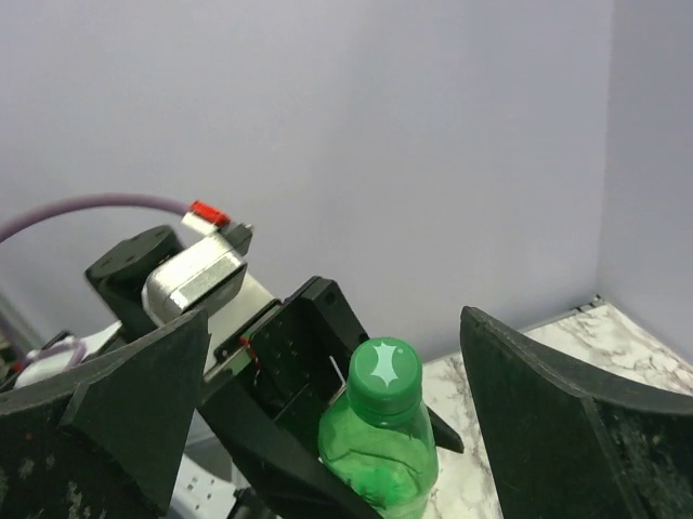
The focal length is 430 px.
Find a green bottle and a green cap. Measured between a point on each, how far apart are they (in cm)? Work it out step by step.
Green bottle: at (376, 442), depth ≈ 18.5 cm
Green cap: at (386, 368), depth ≈ 16.6 cm
Difference across the image ≈ 3.8 cm
Depth difference = 18.5 − 16.6 = 1.9 cm
Total distance = √(difference across the image² + depth difference²) = √(3.8² + 1.9²) = 4.2 cm
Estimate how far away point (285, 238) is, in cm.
70.6
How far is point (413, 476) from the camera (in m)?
0.194
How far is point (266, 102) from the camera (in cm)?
59.5
